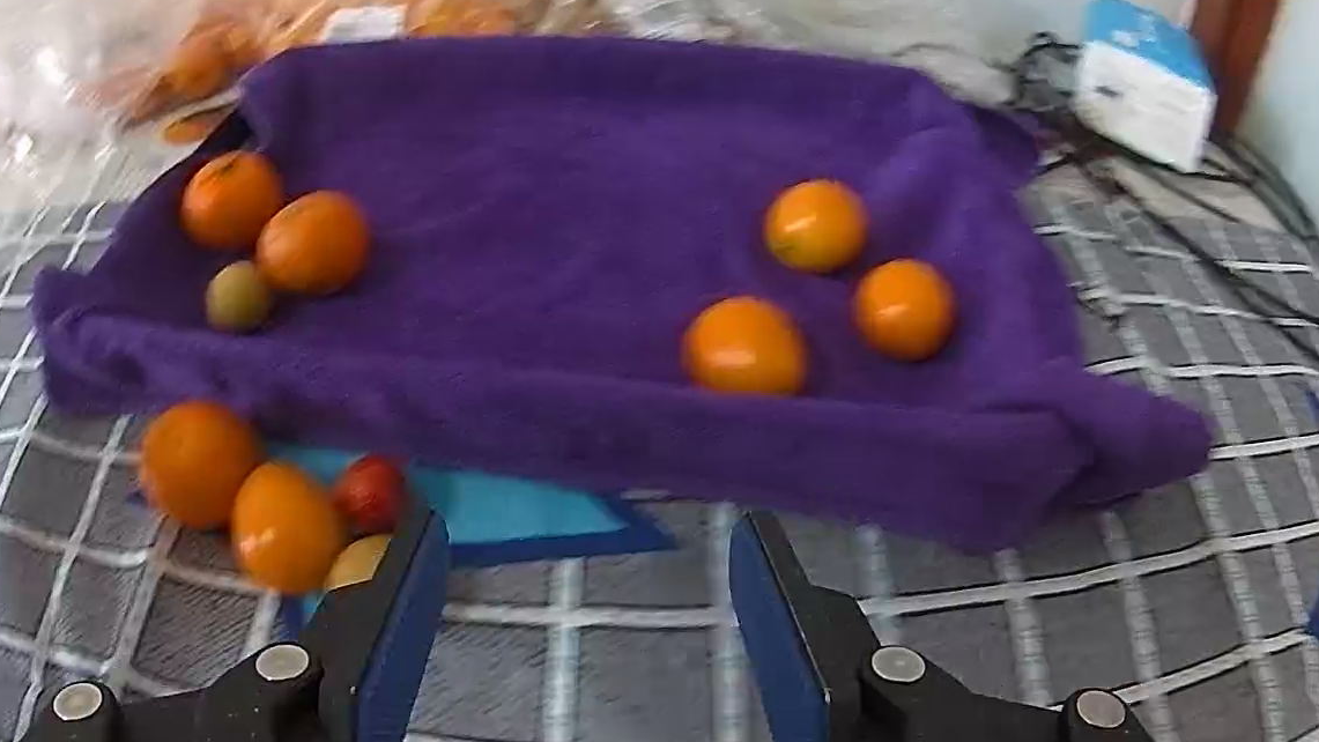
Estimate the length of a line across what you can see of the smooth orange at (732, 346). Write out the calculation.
Physical size ≈ 3.6 cm
Edges: (682, 346), (805, 346)
Size in pixels = 805 − 682 = 123 px
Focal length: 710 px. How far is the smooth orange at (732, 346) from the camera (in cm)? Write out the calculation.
Distance = focal length × physical size / size in pixels = 710 × 3.6 / 123 = 20.8 cm
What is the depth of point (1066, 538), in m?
0.175
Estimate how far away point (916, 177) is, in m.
0.254
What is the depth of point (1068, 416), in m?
0.160
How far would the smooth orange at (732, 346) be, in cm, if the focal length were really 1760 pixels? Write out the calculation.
Distance = focal length × physical size / size in pixels = 1760 × 3.6 / 123 = 51.5 cm
